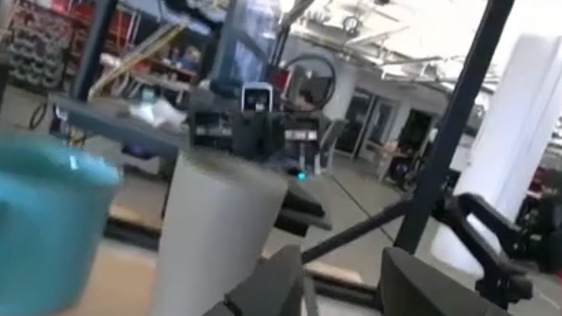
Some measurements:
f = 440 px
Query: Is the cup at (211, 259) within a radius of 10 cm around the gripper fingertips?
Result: No.
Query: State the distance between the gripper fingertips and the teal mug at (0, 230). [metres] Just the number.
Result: 0.242
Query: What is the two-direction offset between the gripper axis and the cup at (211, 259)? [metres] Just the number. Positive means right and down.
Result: -0.072, 0.091
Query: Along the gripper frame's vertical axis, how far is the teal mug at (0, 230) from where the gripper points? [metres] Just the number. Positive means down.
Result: 0.057
